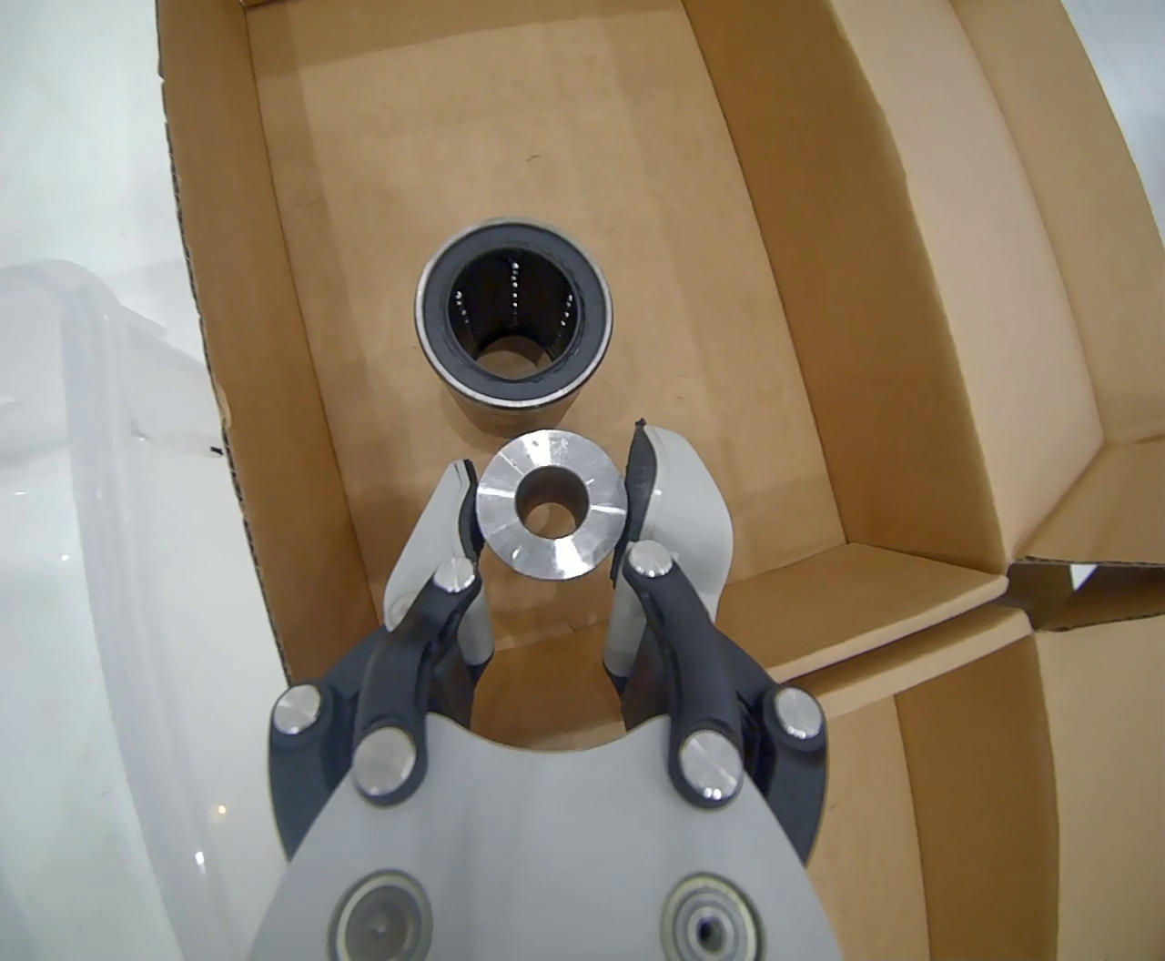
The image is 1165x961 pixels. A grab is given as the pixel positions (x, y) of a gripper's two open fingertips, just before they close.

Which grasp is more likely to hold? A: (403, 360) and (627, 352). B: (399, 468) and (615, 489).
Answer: A

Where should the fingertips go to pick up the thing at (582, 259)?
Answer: [[402, 350], [627, 347]]

